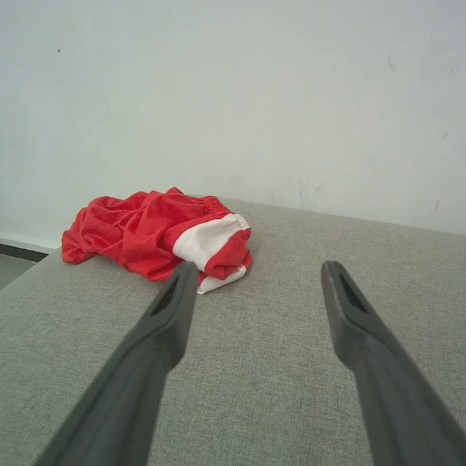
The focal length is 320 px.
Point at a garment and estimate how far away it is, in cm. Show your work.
Pixel: (156, 228)
Edge pixels: (149, 279), (171, 188)
Span in pixels = sqrt((171 - 149)^2 + (279 - 188)^2) = 94 px
Actual span ≈ 9.8 cm
Depth = focal length * actual span / span in pixels = 320 * 9.8 / 94 = 33.4 cm
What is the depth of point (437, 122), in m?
0.548
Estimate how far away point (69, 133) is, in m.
0.741
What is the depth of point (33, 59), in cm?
67.2
